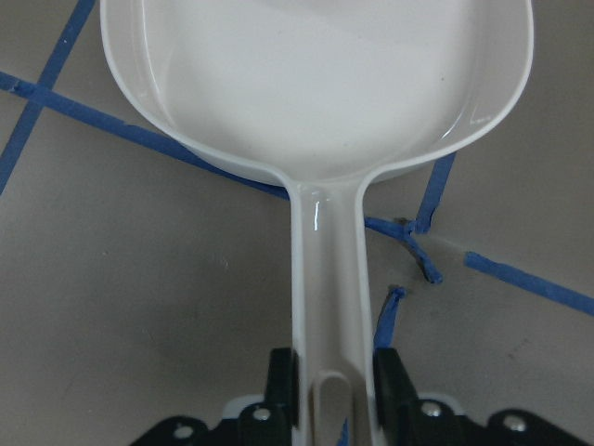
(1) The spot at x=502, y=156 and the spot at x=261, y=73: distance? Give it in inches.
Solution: It comes to 6.0in.
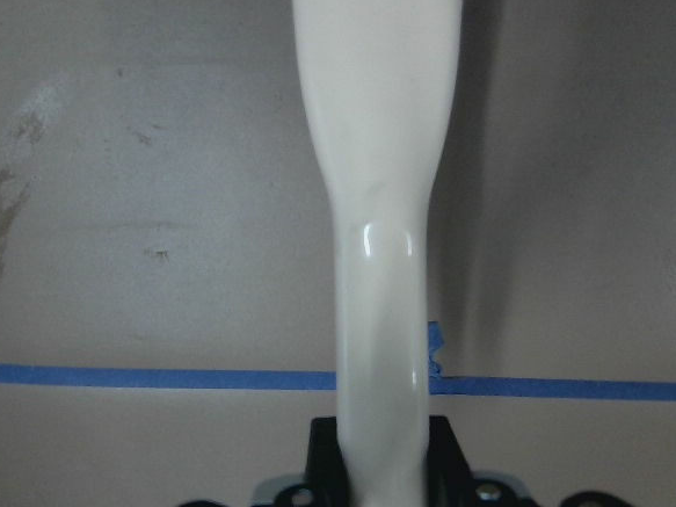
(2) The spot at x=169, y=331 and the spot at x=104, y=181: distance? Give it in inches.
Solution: It comes to 2.6in.
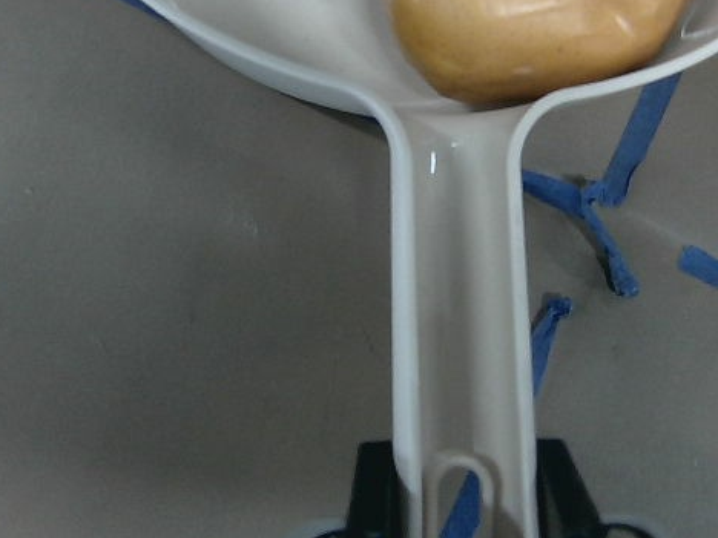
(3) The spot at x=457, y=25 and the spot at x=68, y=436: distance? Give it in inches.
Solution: It comes to 6.6in.
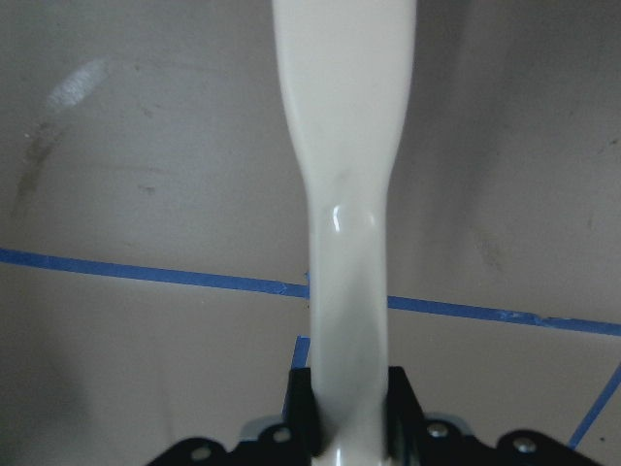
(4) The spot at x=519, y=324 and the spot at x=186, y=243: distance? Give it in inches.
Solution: It comes to 9.0in.
